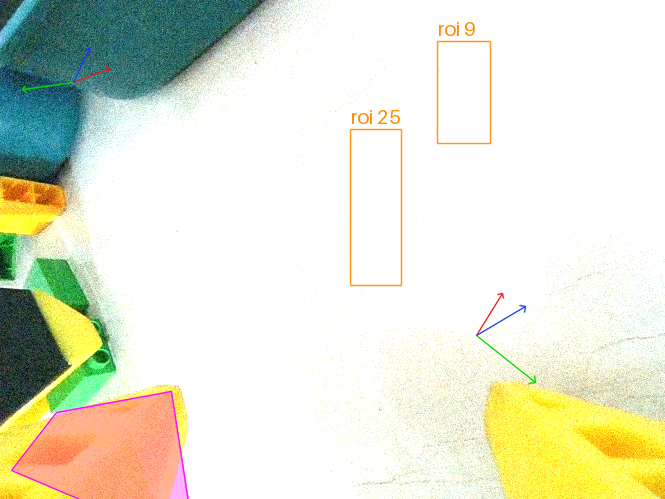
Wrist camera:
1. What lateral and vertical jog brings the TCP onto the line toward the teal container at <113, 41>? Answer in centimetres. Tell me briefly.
8.2 centimetres to the left and 7.6 centimetres up, then it's aligned.
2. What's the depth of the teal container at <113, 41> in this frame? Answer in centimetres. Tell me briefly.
Approximately 15.1 centimetres.
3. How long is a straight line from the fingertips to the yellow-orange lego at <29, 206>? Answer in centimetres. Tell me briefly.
22.0 centimetres away.
